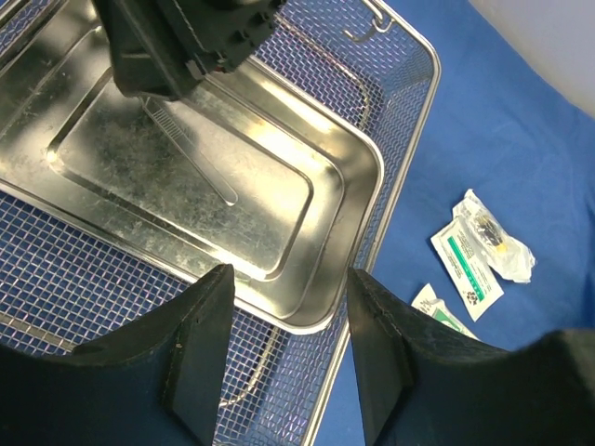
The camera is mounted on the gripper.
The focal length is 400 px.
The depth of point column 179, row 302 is 0.104 m.
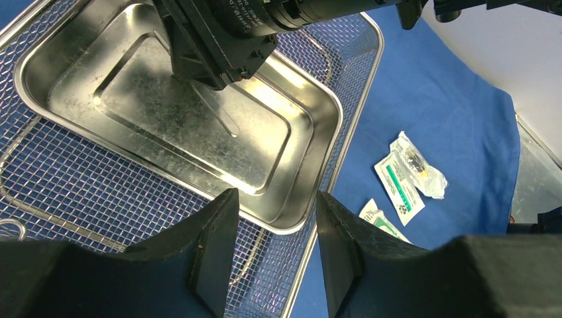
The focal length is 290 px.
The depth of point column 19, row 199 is 0.203 m.
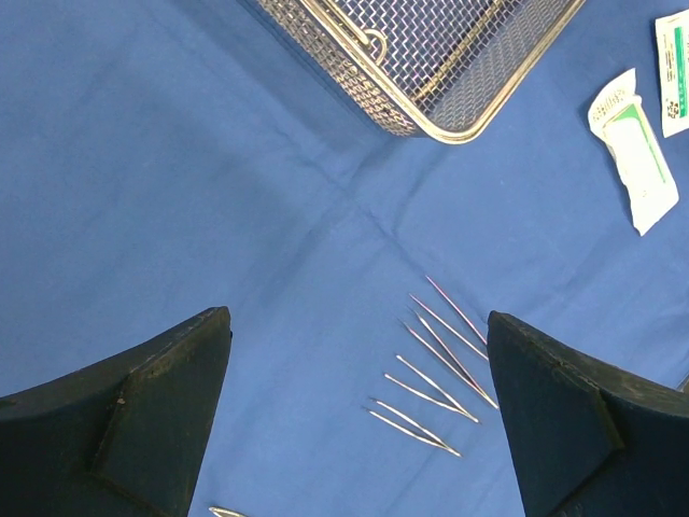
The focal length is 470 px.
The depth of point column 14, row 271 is 0.252 m.
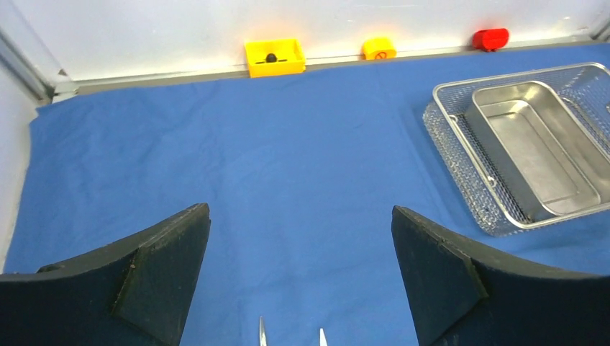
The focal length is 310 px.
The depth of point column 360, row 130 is 0.528 m.
